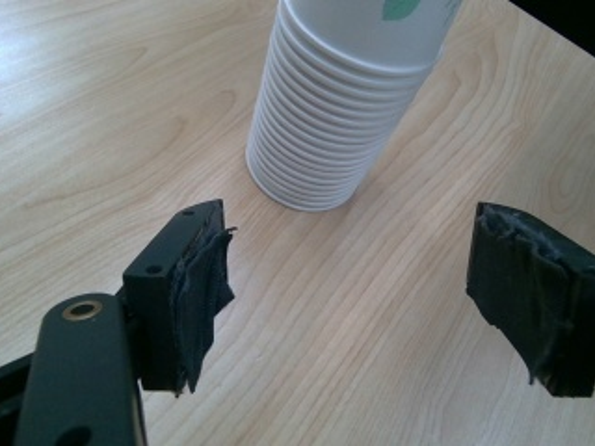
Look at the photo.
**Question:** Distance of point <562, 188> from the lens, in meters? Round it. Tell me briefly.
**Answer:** In camera coordinates, point <562, 188> has a depth of 0.30 meters.

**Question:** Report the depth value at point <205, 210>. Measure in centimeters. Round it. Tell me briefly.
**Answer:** The range from the camera to point <205, 210> is 10 centimeters.

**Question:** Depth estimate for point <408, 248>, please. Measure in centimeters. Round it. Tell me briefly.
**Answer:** The distance from the camera to point <408, 248> is 24 centimeters.

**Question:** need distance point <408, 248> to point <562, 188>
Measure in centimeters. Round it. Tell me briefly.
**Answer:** Between point <408, 248> and point <562, 188>, the distance is 16 centimeters.

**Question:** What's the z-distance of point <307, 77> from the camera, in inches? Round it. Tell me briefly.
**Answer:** Along the camera's viewing axis, point <307, 77> is 6 inches out.

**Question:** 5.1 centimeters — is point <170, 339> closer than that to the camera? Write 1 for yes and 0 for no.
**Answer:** 0

